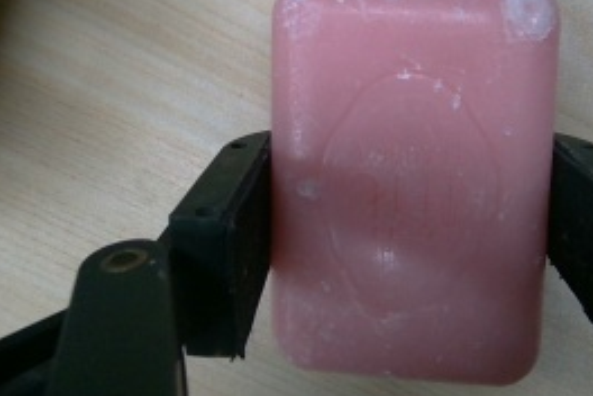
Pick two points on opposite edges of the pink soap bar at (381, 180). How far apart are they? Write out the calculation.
True span ~ 4.3 cm
Edge pixels: (272, 180), (549, 180)
Span in the image = 549 - 272 = 277 px
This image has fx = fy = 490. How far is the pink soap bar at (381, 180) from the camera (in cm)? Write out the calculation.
Distance from the camera = focal length * true span / span in the image = 490 * 4.3 / 277 = 7.6 cm
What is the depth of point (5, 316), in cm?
12.8
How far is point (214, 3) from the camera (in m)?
0.115
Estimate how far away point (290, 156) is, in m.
0.077
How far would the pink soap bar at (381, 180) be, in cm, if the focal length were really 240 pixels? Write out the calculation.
Distance from the camera = focal length * true span / span in the image = 240 * 4.3 / 277 = 3.7 cm
